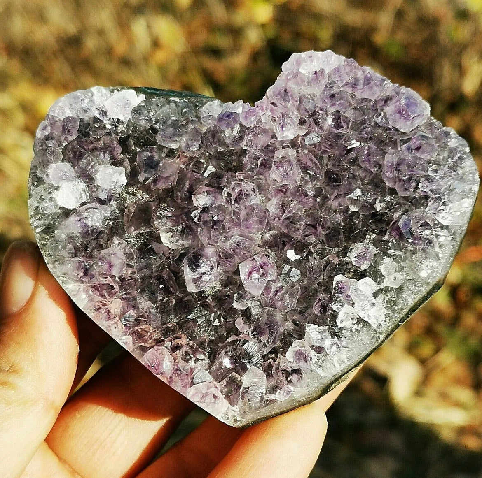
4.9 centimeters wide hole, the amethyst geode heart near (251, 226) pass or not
no
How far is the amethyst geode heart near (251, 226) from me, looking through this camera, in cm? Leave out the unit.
14.6
